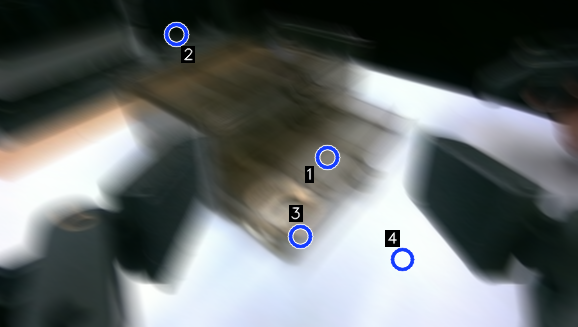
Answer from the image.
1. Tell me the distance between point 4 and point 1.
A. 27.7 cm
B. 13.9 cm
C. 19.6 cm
B. 13.9 cm
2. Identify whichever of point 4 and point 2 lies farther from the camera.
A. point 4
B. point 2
B. point 2
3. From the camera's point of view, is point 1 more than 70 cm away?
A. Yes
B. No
B. No
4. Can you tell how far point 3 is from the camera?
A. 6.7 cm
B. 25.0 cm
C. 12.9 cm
B. 25.0 cm
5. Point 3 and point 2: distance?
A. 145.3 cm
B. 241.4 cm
B. 241.4 cm
